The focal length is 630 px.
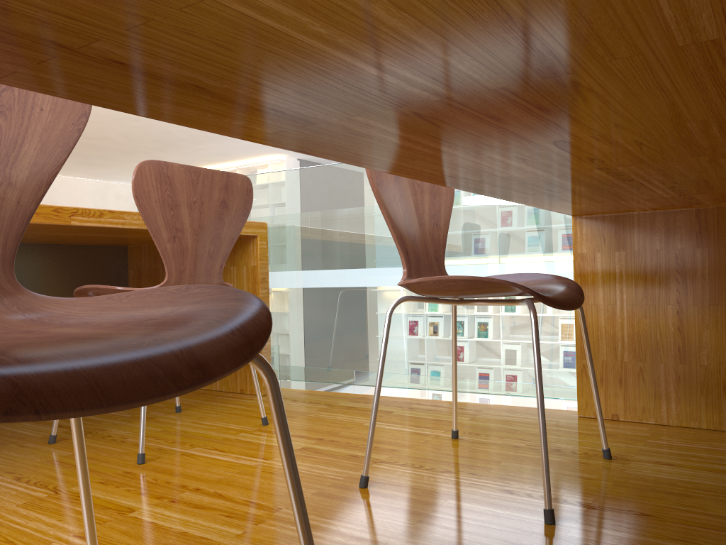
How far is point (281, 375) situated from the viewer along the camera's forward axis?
230 centimetres

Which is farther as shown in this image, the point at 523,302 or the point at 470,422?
the point at 470,422

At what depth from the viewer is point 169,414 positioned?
1.92 m

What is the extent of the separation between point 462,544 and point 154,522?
52 centimetres

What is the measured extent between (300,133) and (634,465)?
1.06 m

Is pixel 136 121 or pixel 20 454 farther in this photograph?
pixel 136 121

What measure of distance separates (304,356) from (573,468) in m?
1.16

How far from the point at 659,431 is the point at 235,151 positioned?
8653 mm

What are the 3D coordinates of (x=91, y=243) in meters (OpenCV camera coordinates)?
(-1.02, -0.11, 2.37)

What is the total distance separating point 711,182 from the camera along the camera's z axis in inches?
44.3

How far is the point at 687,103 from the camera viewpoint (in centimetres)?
57

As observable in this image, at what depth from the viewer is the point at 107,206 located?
11.9m

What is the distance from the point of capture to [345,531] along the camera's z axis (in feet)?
3.30

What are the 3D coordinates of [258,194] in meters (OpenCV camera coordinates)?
(-0.39, -0.29, 2.35)

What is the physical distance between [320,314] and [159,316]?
1647 millimetres

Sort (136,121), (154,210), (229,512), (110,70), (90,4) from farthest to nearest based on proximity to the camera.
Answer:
(136,121) > (154,210) > (229,512) > (110,70) > (90,4)

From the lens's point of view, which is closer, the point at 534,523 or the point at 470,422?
the point at 534,523

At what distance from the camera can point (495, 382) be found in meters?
1.91

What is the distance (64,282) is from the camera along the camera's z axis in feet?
7.72

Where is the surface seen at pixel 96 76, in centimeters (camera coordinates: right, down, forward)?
(-19, -14, 45)

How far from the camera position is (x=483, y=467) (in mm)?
1318

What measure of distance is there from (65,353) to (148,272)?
2.23 metres

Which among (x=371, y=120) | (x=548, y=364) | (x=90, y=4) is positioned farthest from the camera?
(x=548, y=364)
